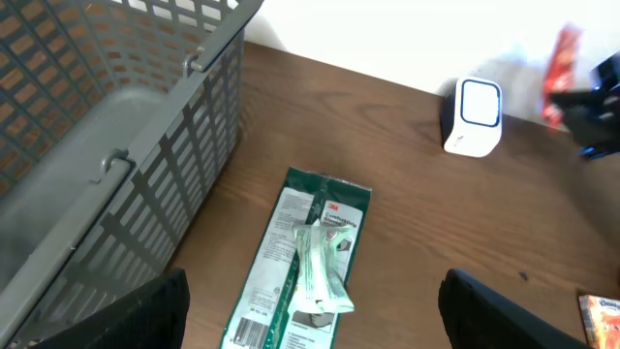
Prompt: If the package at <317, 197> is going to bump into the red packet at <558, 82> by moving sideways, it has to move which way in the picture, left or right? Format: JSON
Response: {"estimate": "right"}

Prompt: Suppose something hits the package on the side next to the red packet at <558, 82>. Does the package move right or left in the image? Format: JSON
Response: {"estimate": "left"}

